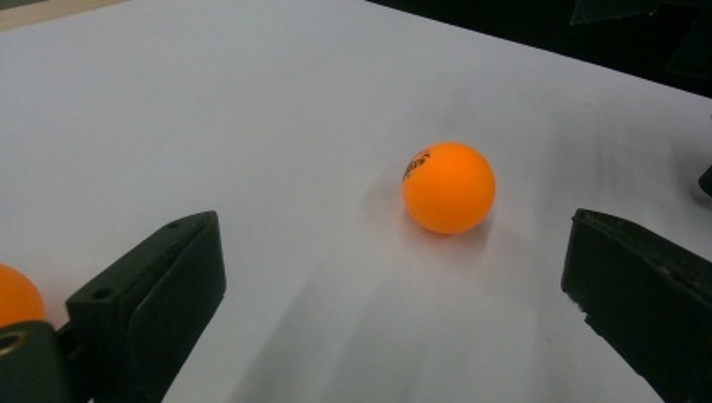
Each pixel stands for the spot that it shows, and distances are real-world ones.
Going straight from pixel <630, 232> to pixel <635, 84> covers 0.32 metres.
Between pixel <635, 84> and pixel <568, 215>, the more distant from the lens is pixel <635, 84>.
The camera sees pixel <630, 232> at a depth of 0.07 metres.
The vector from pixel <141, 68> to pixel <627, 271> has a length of 0.29 metres.
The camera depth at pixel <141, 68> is 0.25 metres.
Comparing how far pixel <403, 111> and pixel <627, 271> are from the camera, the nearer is pixel <627, 271>.
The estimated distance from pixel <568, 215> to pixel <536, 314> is 0.07 metres.
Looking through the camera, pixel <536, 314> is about 0.15 metres away.
